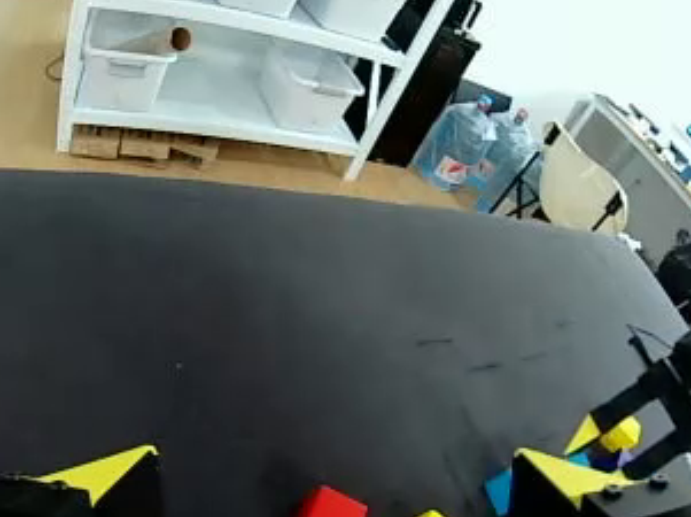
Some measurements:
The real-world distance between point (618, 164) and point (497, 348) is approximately 348cm.
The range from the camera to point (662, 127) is 273cm.
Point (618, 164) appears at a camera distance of 323cm.
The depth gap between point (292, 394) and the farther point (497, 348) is 13cm.
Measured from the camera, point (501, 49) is 248cm away.
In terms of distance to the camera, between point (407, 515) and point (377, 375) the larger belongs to point (377, 375).
